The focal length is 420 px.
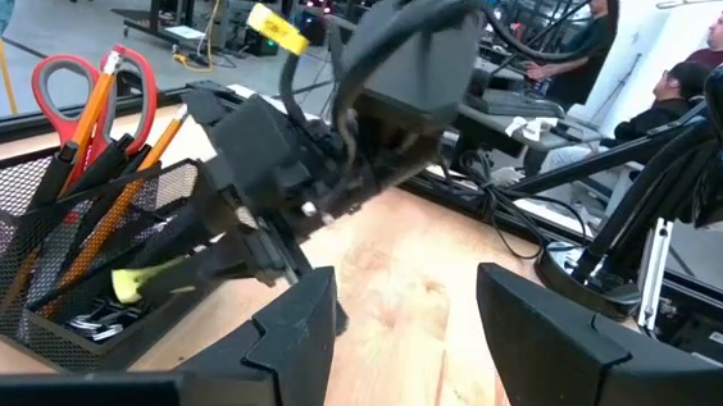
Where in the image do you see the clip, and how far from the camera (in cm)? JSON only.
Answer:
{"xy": [108, 331], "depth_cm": 23.9}

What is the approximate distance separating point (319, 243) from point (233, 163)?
253 millimetres

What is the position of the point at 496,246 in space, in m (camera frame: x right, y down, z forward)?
(0.189, 0.061, 0.578)

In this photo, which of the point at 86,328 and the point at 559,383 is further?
the point at 86,328

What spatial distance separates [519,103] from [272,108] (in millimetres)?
1142

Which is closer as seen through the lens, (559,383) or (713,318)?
(559,383)

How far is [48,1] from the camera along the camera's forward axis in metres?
4.165

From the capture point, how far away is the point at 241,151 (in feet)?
0.677

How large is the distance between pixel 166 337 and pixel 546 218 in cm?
57.6

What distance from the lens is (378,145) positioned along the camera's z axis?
0.220 m

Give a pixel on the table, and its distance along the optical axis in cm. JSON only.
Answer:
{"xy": [400, 278], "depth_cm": 43.9}

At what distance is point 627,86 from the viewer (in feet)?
14.845

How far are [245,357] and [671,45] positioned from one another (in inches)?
219.86

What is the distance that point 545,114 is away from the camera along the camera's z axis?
115.9 cm

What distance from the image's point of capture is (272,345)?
0.065 metres

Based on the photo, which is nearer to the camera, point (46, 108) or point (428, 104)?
point (428, 104)

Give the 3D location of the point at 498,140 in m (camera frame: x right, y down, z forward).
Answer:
(0.334, -0.154, 1.013)

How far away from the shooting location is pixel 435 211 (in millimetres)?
615

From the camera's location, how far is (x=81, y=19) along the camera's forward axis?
13.047 ft
